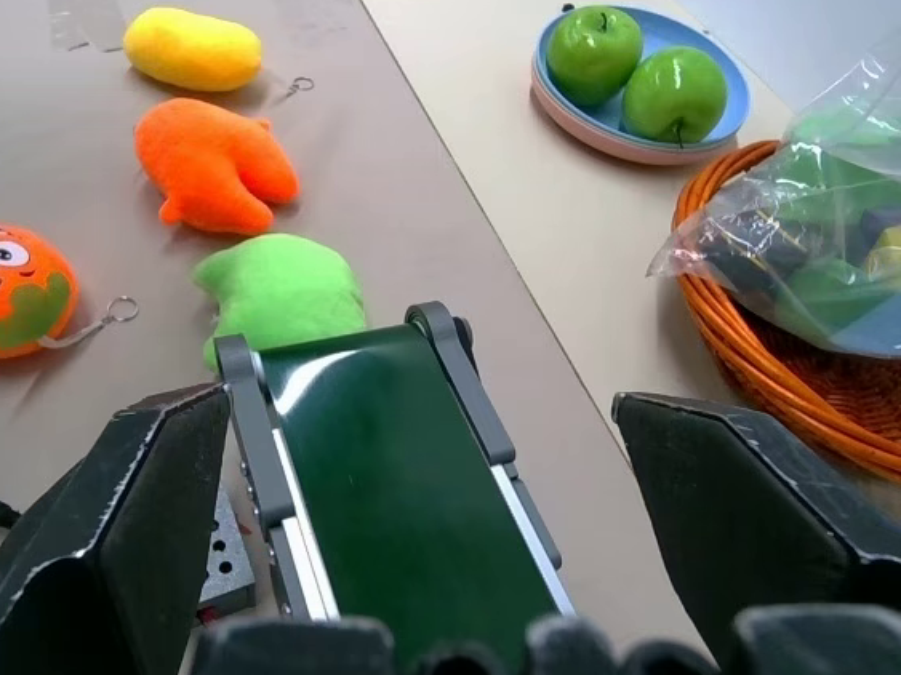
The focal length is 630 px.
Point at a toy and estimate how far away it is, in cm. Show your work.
Location: (192, 48)
Endpoints: (124, 33), (260, 68)
Size in pixels = √((260 - 124)² + (68 - 33)²) = 140 px
Real size ≈ 10.1 cm
Distance = focal length × real size / size in pixels = 630 × 10.1 / 140 = 45.5 cm
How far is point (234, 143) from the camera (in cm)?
39.3
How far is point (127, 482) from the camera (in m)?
0.065
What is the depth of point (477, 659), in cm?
5.0
